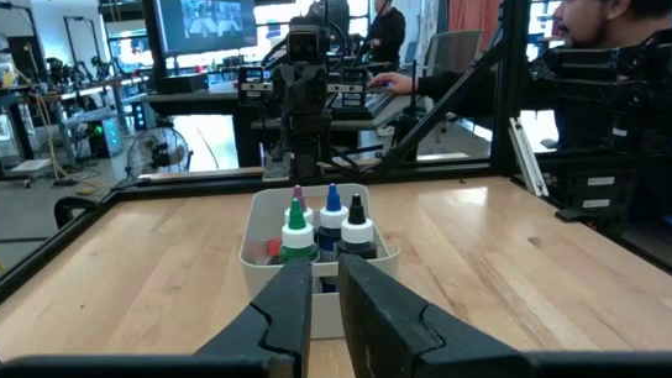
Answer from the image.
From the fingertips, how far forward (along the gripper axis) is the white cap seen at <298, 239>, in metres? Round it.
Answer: 0.21 m from the fingertips.
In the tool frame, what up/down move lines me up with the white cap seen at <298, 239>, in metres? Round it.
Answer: Move 0.10 m down.
